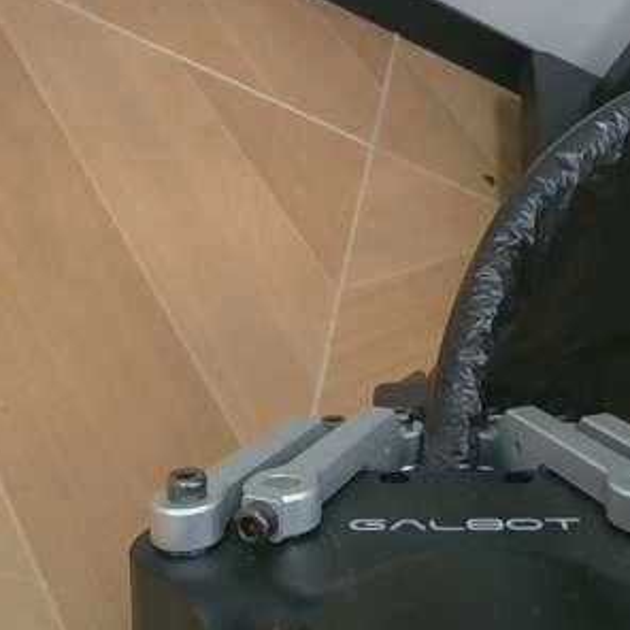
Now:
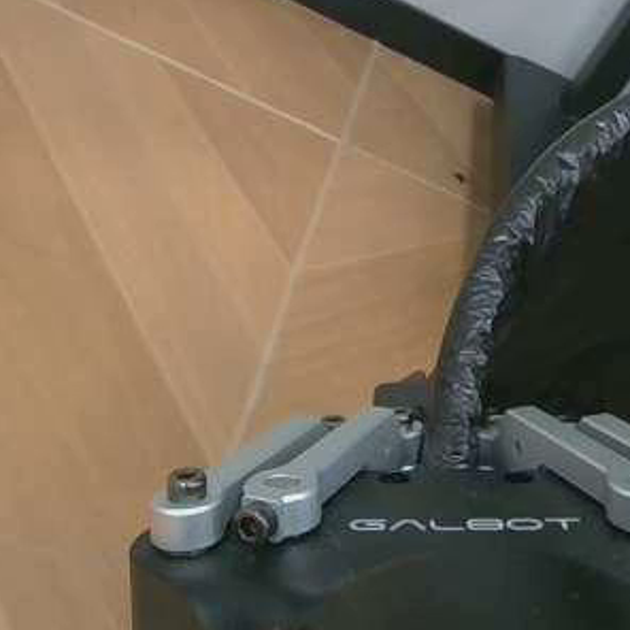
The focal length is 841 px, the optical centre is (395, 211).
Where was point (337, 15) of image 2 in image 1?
[362, 11]
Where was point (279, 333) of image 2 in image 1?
[328, 357]
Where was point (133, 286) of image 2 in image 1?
[179, 313]
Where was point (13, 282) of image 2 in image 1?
[59, 315]
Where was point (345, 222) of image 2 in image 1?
[383, 233]
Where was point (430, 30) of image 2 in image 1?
[454, 25]
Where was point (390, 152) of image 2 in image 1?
[421, 155]
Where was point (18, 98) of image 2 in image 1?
[46, 112]
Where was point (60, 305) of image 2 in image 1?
[109, 338]
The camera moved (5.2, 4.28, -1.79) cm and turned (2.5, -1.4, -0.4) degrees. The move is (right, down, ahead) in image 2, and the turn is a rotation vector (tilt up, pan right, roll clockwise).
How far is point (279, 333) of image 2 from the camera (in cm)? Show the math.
Match in image 1: (328, 357)
Lens distortion: small
Without the rotation = (328, 357) rotated by (-2.5, 1.4, 0.4) degrees = (347, 394)
Disparity in x = 347 - 279 = 68 px
Pixels from centre = 347 - 395 = -48 px
Depth = (focal length · move right - pixels from centre · move ahead) / disparity = (841 · 5.2 - (-48) · (-1.79)) / 68 = (4373.2 - 85.92) / 68 = 4287.28 / 68 = 63.0 cm
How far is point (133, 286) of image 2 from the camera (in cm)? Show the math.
Match in image 1: (179, 313)
Lens distortion: small
Without the rotation = (179, 313) rotated by (-2.5, 1.4, 0.4) degrees = (199, 348)
Disparity in x = 199 - 133 = 66 px
Pixels from centre = 199 - 395 = -196 px
Depth = (focal length · move right - pixels from centre · move ahead) / disparity = (841 · 5.2 - (-196) · (-1.79)) / 66 = (4373.2 - 350.84) / 66 = 4022.36 / 66 = 60.9 cm
